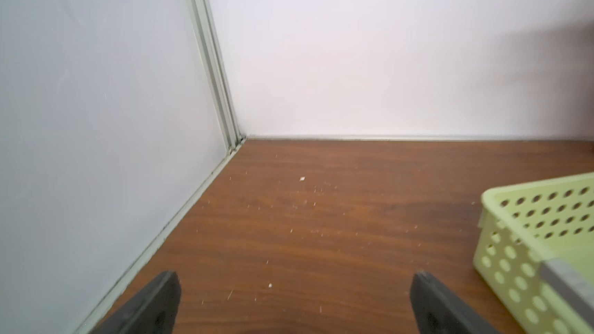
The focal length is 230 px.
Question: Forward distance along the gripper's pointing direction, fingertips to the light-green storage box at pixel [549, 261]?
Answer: Around 1.8 in forward.

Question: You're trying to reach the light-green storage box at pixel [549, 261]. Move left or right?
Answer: Pretty sure it's right.

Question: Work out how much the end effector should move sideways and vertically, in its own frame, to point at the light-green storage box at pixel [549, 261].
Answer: You'd move 6.8 in right and 2.0 in down.

